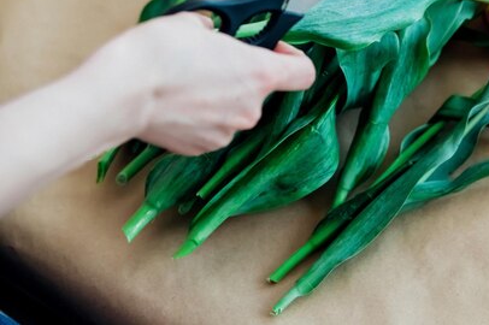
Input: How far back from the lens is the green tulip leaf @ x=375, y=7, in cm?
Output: Approximately 78.6 cm.
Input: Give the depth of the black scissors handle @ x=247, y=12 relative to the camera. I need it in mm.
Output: Approximately 718 mm.
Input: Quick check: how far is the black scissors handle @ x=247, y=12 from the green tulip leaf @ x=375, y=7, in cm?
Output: Approximately 9.8 cm.
